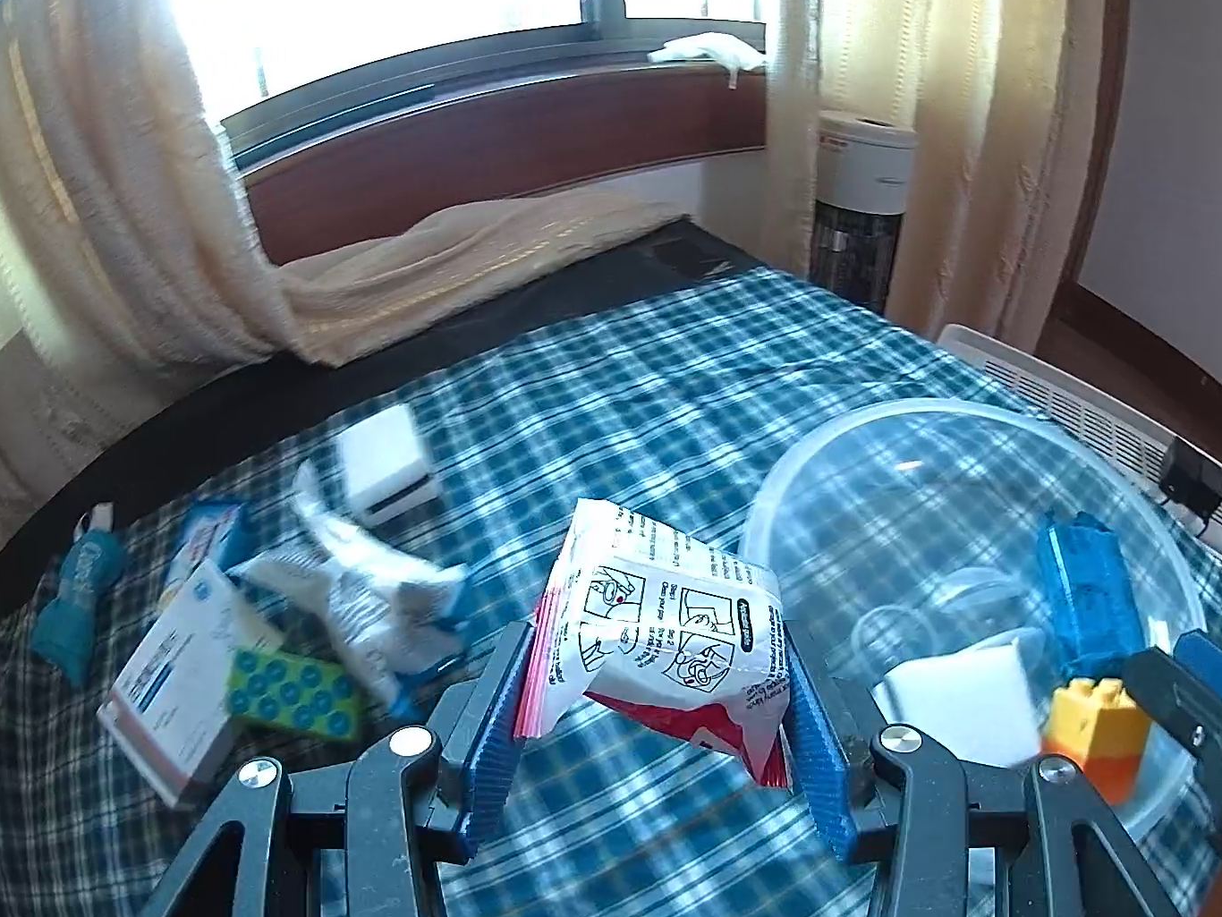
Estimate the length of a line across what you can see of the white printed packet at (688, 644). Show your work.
Actual span ≈ 5.0 cm
Opposite edges: (534, 615), (787, 663)
Apparent span = √((787 − 534)² + (663 − 615)²) = 258 px
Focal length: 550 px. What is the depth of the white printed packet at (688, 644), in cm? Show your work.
Distance = focal length × actual span ÷ apparent span = 550 × 5.0 ÷ 258 = 10.7 cm
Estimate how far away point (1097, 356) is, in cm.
168.7
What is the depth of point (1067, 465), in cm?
24.5
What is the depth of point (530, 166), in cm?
44.6
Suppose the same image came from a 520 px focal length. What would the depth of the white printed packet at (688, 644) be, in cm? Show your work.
Distance = focal length × actual span ÷ apparent span = 520 × 5.0 ÷ 258 = 10.1 cm
